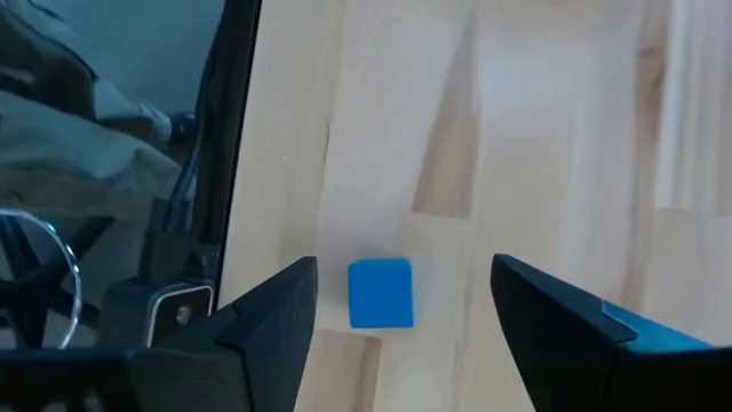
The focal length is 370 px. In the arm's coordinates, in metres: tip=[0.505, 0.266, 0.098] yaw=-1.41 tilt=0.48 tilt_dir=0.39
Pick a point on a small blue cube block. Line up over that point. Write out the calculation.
Small blue cube block: at (380, 276)
Spot straight below the gripper: (413, 257)
Error right in the picture ≈ -0.015 m
Error up in the picture ≈ -0.008 m
Picture right, in the arm's axes = (cos(yaw), sin(yaw)) = (cos(-1.41), sin(-1.41)) = (0.160, -0.987)
Picture up, in the arm's axes = (-sin(yaw), cos(yaw)) = (0.987, 0.160)
Move = error right × picture right + error up × picture up = -0.015 × (0.160, -0.987) + (-0.008) × (0.987, 0.160) = (-0.010, 0.014) m
Target = tip + move = (0.505, 0.266) + (-0.010, 0.014) = (0.495, 0.280) m
Length of the move = √((-0.010)² + 0.014²) = 0.017 m
Lined up to begin with (within 0.02 m)? 0.017 < 0.02, so yes
